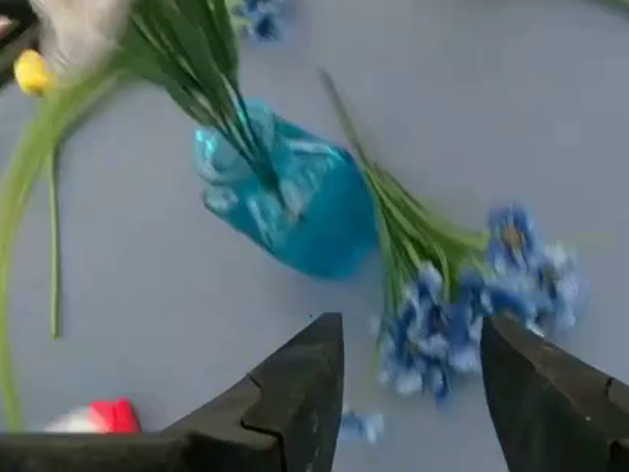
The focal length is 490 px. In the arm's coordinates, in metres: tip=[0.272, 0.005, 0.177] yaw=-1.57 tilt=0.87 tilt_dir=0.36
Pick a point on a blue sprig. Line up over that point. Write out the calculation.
Blue sprig: at (474, 305)
Spot straight below the gripper: (518, 424)
Offset right in the image ≈ -0.010 m
Offset up in the image ≈ 0.055 m
Image right, in the arm's axes = (cos(yaw), sin(yaw)) = (cos(-1.57), sin(-1.57)) = (0.001, -1.000)
Image up, in the arm's axes = (-sin(yaw), cos(yaw)) = (1.000, 0.001)
Move = offset right · image right + offset up · image up = -0.010 · (0.001, -1.000) + 0.055 · (1.000, 0.001) = (0.055, 0.010) m
New position = tip + move = (0.272, 0.005) + (0.055, 0.010) = (0.327, 0.015) m
Length of the move = √(0.055² + 0.010²) = 0.056 m
Lined up before moving (within 0.02 m)? 0.056 ≥ 0.02, so no
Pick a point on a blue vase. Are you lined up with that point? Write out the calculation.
Blue vase: at (293, 204)
Spot straight below the gripper: (518, 424)
Offset right in the image ≈ -0.089 m
Offset up in the image ≈ 0.101 m
Image right, in the arm's axes = (cos(yaw), sin(yaw)) = (cos(-1.57), sin(-1.57)) = (0.001, -1.000)
Image up, in the arm's axes = (-sin(yaw), cos(yaw)) = (1.000, 0.001)
Move = offset right · image right + offset up · image up = -0.089 · (0.001, -1.000) + 0.101 · (1.000, 0.001) = (0.101, 0.089) m
New position = tip + move = (0.272, 0.005) + (0.101, 0.089) = (0.373, 0.094) m
Length of the move = √(0.101² + 0.089²) = 0.135 m
Lined up (within 0.02 m)? 0.135 ≥ 0.02, so no
